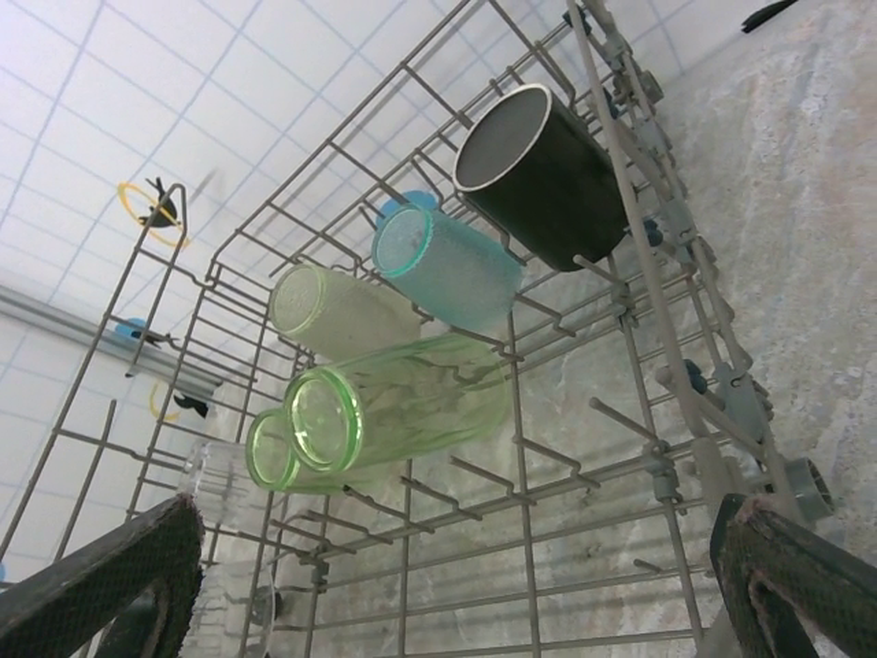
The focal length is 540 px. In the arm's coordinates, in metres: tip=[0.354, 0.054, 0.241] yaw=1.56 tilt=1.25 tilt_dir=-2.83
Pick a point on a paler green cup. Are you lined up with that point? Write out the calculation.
Paler green cup: pixel (433, 394)
Going straight down, the gripper lands at: (836, 656)
Gap right in the image ≈ -0.145 m
Gap up in the image ≈ 0.147 m
Image right, in the arm's axes = (cos(yaw), sin(yaw)) = (cos(1.56), sin(1.56)) = (0.011, 1.000)
Image up, in the arm's axes = (-sin(yaw), cos(yaw)) = (-1.000, 0.011)
Move = gap right · image right + gap up · image up = -0.145 · (0.011, 1.000) + 0.147 · (-1.000, 0.011) = (-0.149, -0.143) m
New position = tip + move = (0.354, 0.054) + (-0.149, -0.143) = (0.205, -0.089) m
Distance to move = √((-0.149)² + (-0.143)²) = 0.207 m
Lined up (within 0.02 m)? 0.207 ≥ 0.02, so no
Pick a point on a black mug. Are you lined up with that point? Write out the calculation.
Black mug: pixel (530, 170)
Going straight down, the gripper lands at: (836, 656)
Gap right in the image ≈ -0.028 m
Gap up in the image ≈ 0.230 m
Image right, in the arm's axes = (cos(yaw), sin(yaw)) = (cos(1.56), sin(1.56)) = (0.011, 1.000)
Image up, in the arm's axes = (-sin(yaw), cos(yaw)) = (-1.000, 0.011)
Move = gap right · image right + gap up · image up = -0.028 · (0.011, 1.000) + 0.230 · (-1.000, 0.011) = (-0.230, -0.025) m
New position = tip + move = (0.354, 0.054) + (-0.230, -0.025) = (0.124, 0.029) m
Distance to move = √((-0.230)² + (-0.025)²) = 0.231 m
Lined up (within 0.02 m)? 0.231 ≥ 0.02, so no
